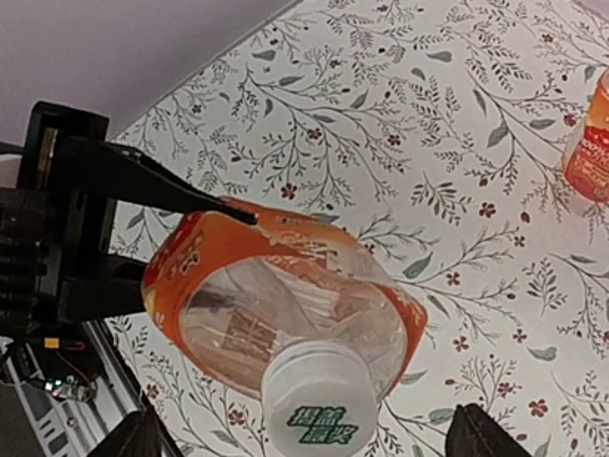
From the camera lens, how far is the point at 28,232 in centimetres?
12.1

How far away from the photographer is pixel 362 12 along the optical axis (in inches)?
24.64

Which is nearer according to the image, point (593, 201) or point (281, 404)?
point (281, 404)

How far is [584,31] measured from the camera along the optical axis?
53.8cm

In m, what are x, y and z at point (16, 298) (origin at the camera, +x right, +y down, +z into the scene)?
(-0.077, 0.020, 0.120)

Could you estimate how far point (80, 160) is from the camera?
0.192 meters

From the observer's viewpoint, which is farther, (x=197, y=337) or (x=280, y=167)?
(x=280, y=167)

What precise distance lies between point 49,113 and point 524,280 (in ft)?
1.357

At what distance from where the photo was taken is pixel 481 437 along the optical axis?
0.267 ft

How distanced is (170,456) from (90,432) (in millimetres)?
94

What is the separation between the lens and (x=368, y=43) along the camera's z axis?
600 millimetres

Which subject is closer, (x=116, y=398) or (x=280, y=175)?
(x=116, y=398)

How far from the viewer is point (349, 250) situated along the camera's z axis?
0.648 ft

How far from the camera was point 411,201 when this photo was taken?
500 mm

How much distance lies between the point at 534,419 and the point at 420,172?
0.883 ft

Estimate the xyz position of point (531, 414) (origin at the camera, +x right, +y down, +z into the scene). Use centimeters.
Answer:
(19.6, 16.6, 39.2)

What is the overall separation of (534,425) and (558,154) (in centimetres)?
27.5
